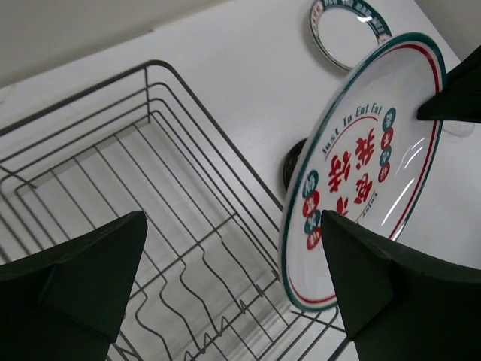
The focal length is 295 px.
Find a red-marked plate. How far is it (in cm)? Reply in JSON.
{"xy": [361, 173], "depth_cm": 22.3}
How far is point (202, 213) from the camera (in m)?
0.432
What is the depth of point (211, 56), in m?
0.506
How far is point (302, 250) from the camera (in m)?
0.190
